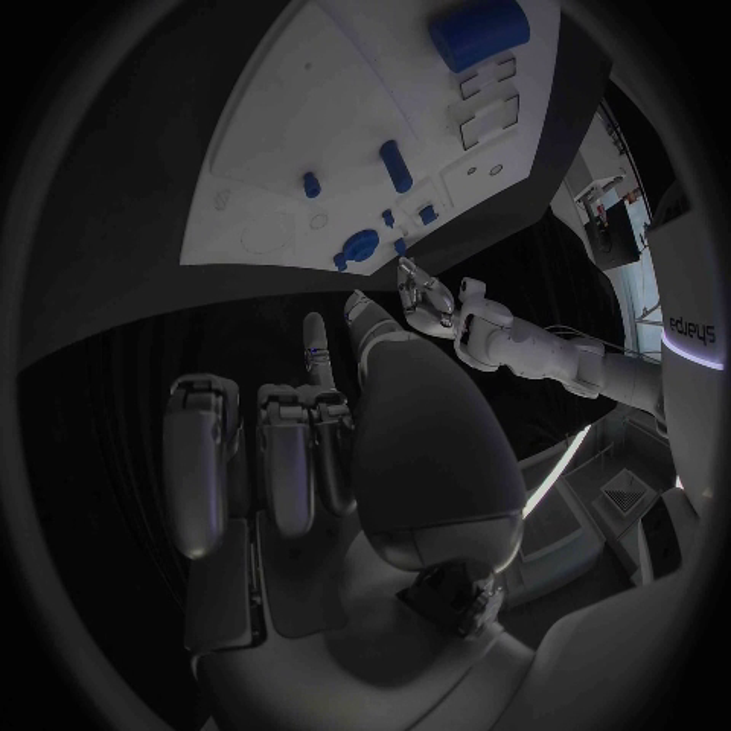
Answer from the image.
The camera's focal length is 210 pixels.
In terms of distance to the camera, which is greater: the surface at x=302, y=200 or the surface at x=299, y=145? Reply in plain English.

For the surface at x=302, y=200 versus the surface at x=299, y=145, the deeper object is the surface at x=302, y=200.

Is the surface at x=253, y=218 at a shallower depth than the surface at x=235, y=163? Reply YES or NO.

NO

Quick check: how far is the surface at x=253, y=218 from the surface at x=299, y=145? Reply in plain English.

The direct distance between the surface at x=253, y=218 and the surface at x=299, y=145 works out to 0.086 m.

